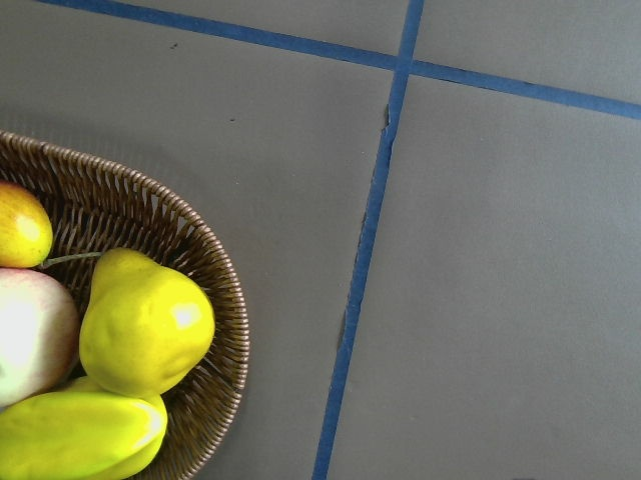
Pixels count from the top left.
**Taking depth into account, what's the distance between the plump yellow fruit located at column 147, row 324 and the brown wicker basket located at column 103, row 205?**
9.9 centimeters

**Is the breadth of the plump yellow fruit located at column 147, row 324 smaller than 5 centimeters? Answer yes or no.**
No

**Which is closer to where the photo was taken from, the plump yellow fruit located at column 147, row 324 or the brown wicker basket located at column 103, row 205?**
The plump yellow fruit

